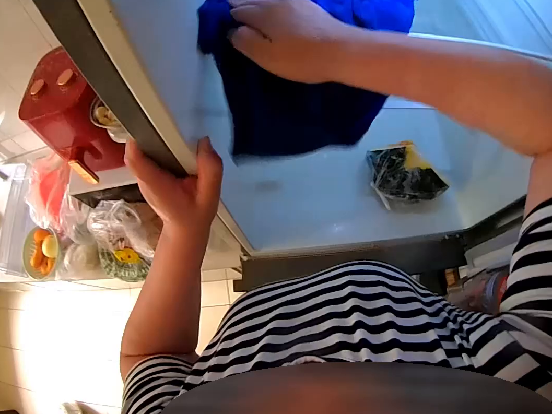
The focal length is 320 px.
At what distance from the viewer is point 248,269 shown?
66.9 cm

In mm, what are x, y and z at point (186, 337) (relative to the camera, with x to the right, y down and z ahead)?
(-109, 157, 352)

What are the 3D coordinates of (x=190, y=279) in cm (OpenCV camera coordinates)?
(-9.3, 7.9, 33.3)

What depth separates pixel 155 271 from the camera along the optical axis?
0.340 meters

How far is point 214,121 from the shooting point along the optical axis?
26.5cm

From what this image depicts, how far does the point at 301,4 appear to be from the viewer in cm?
22.1

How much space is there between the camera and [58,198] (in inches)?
37.04

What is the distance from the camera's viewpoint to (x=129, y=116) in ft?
0.652

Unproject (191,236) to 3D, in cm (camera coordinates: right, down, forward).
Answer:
(-8.2, 2.9, 30.6)

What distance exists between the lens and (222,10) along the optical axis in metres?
0.238

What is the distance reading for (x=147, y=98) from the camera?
18.0 centimetres

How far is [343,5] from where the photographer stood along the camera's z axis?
270 mm
